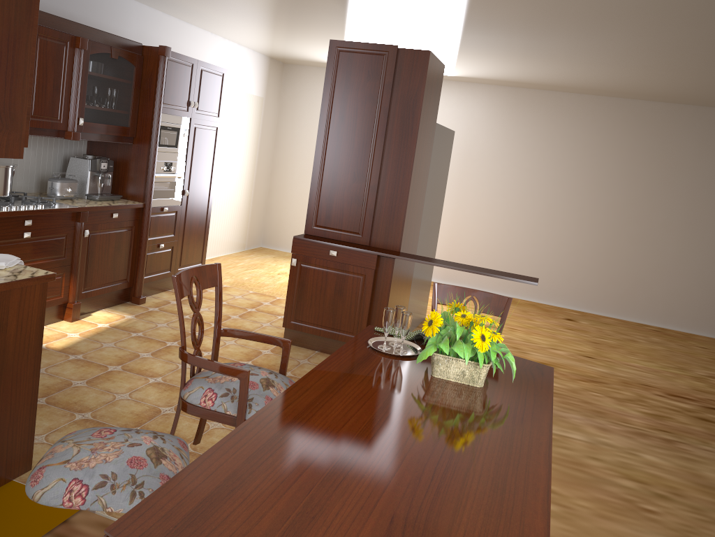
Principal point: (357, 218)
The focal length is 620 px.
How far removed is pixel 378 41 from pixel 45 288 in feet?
12.8

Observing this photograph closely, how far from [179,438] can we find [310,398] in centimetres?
42

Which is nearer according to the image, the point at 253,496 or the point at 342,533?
the point at 342,533

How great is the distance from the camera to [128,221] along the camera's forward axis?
476 centimetres

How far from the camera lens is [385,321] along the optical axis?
7.33 feet

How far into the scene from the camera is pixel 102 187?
15.5 feet

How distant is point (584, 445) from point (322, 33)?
394 cm

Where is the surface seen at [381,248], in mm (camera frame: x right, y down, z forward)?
(170, 208, 4355)

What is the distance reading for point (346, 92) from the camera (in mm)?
4350

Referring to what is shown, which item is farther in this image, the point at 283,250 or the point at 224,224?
the point at 283,250

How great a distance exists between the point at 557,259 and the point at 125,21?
5196mm

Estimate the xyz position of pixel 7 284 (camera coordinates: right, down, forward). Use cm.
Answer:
(-126, 24, 222)

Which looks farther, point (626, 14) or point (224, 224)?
point (224, 224)

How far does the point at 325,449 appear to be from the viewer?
1447mm

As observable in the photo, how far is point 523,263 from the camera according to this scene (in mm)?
7330

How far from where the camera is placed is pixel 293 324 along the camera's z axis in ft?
14.5

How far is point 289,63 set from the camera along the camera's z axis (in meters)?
8.08

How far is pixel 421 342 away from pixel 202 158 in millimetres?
3751

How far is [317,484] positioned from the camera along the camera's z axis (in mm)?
1293

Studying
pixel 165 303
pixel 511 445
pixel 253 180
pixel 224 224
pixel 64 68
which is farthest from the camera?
pixel 253 180

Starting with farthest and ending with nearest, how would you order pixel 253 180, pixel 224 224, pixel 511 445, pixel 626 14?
1. pixel 253 180
2. pixel 224 224
3. pixel 626 14
4. pixel 511 445

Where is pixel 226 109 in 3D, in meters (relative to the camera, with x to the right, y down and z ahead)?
(-1.47, -1.23, 6.94)

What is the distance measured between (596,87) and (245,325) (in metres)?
4.29
